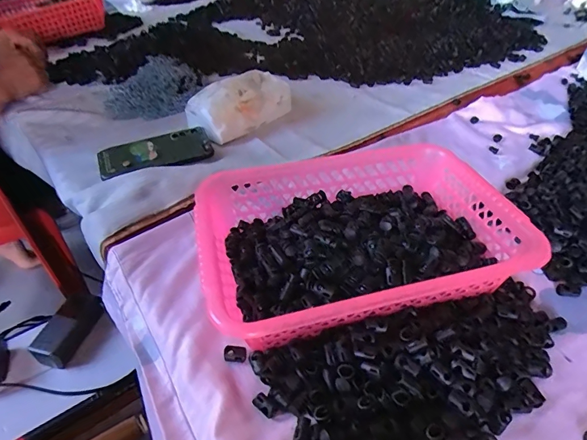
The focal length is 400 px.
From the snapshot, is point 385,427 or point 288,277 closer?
point 385,427

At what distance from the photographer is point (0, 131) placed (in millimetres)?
701

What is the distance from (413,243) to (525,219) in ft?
0.36

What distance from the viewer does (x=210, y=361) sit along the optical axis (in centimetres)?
35.8

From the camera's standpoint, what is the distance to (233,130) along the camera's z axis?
63.8cm

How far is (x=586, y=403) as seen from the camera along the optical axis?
1.066ft

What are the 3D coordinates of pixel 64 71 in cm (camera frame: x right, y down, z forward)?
(-44.5, -28.8, 78.5)

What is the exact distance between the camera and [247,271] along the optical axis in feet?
1.28

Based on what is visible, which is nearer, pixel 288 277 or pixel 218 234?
pixel 288 277

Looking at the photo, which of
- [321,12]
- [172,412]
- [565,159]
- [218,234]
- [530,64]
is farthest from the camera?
[321,12]

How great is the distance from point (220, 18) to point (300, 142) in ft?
2.41

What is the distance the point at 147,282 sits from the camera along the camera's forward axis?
430mm

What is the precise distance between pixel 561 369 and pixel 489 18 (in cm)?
97.7

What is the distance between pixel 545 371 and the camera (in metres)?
0.34

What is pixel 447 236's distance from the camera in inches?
16.40

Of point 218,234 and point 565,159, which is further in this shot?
point 565,159

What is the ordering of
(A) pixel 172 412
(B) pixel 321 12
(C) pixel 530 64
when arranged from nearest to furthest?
(A) pixel 172 412, (C) pixel 530 64, (B) pixel 321 12

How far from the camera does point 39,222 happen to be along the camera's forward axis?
857 mm

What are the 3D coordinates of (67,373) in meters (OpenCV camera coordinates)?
(-0.389, 0.264, 0.696)

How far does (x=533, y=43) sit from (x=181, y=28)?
0.84 metres

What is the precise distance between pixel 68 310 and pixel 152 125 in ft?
1.26

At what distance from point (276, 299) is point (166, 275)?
0.14m

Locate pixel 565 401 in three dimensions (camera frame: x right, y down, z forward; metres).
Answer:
(0.218, 0.146, 0.325)
